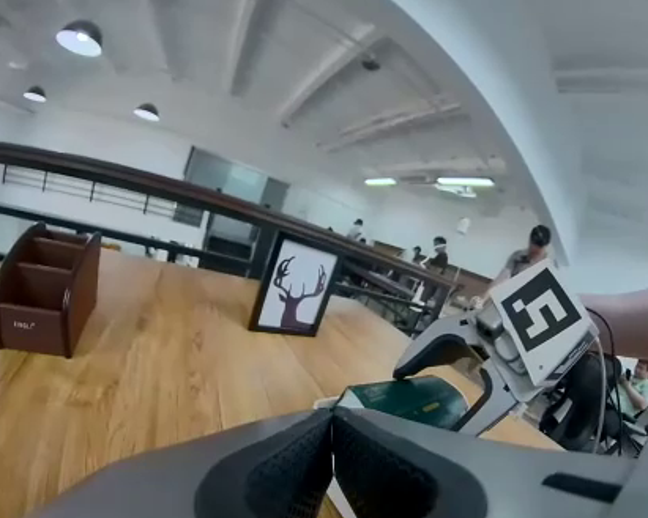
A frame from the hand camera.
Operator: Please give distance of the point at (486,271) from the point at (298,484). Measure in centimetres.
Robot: Around 528.3 cm
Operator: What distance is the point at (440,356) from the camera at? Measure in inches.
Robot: Around 9.8 in
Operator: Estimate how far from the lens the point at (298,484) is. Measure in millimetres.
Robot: Around 65 mm
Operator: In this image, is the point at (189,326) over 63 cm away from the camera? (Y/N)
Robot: N
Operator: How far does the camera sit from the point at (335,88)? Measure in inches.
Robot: Around 147.6 in
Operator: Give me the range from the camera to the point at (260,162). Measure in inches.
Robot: Around 205.5 in
